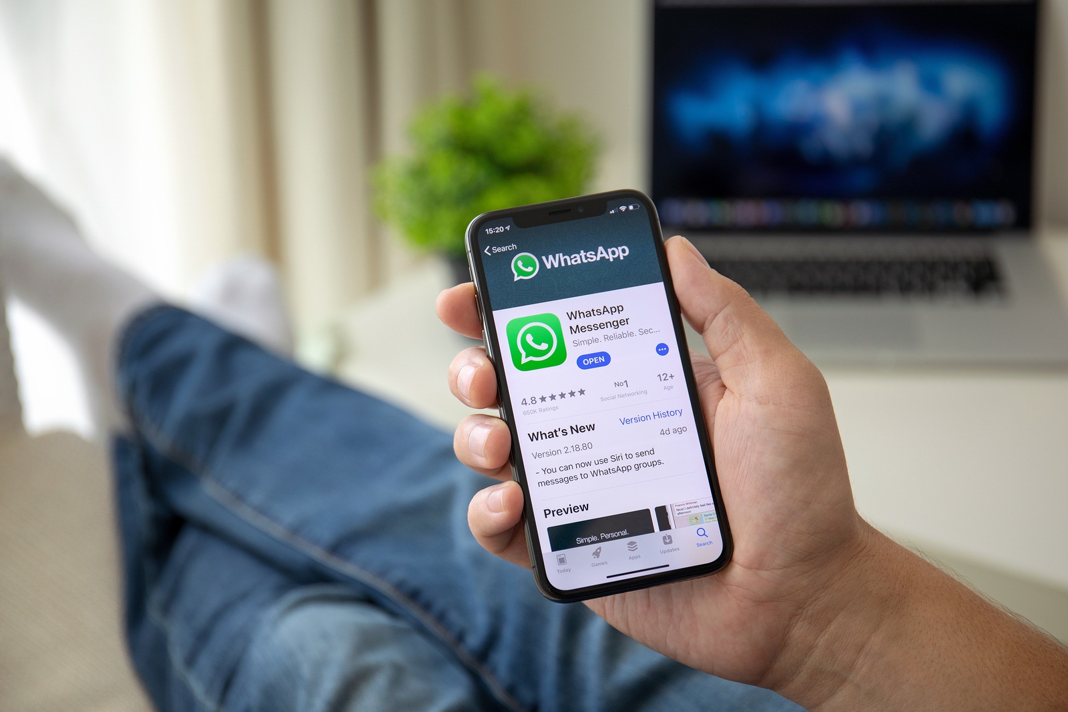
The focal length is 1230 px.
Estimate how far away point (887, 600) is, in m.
0.426
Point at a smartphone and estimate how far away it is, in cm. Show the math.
Location: (598, 395)
Opposite edges: (553, 203), (643, 587)
Apparent size = sqrt((643 - 553)^2 + (587 - 203)^2) = 394 px
True size ≈ 14.0 cm
Distance from the camera = focal length * true size / apparent size = 1230 * 14.0 / 394 = 43.7 cm
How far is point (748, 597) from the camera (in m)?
0.426
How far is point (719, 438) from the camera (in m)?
0.438
